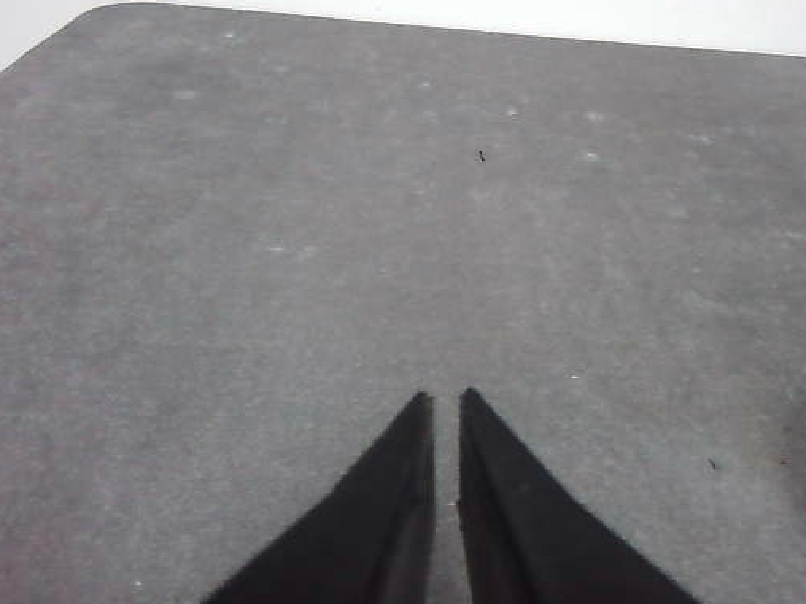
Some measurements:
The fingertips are 11.8 cm off the work surface.
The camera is 20.9 cm above the work surface.
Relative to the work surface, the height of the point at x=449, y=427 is 0.0 cm.
